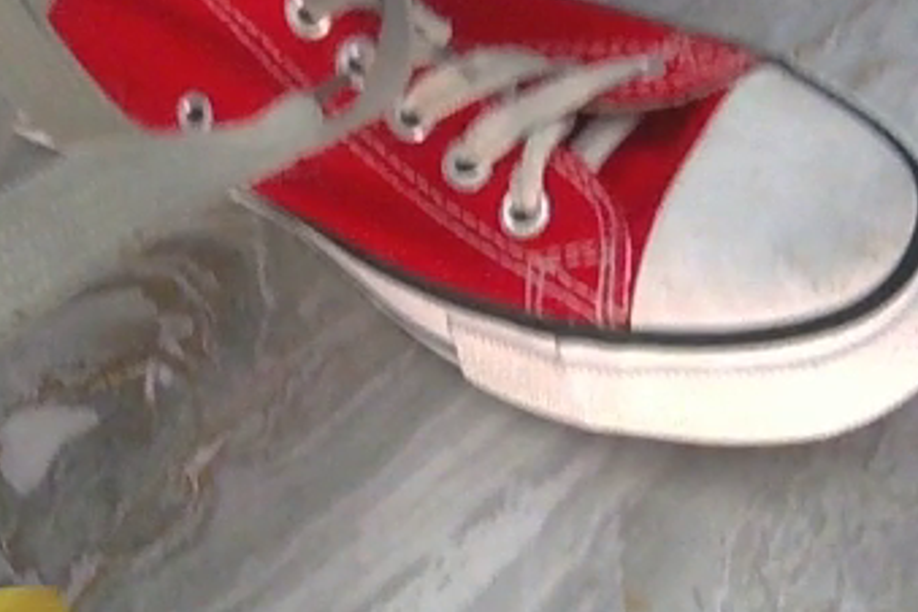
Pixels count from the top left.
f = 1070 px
> Which horizontal direction in the frame leads the small red canvas low-top sneaker to the white sole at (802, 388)?
(A) left (B) right
(B)
> Should the white sole go down or up in the frame in order to reach the white toe cap at (789, 209)?
(A) up (B) down
(A)
> In image coordinates, must the white sole move up or down to reach the small red canvas low-top sneaker?
(A) up (B) down
(A)
> The white toe cap at (789, 209) narrower than 0.09 m?
(A) Yes (B) No
(A)
> is the small red canvas low-top sneaker left or right of the white toe cap at (789, 209) in this picture?
(A) left (B) right
(A)
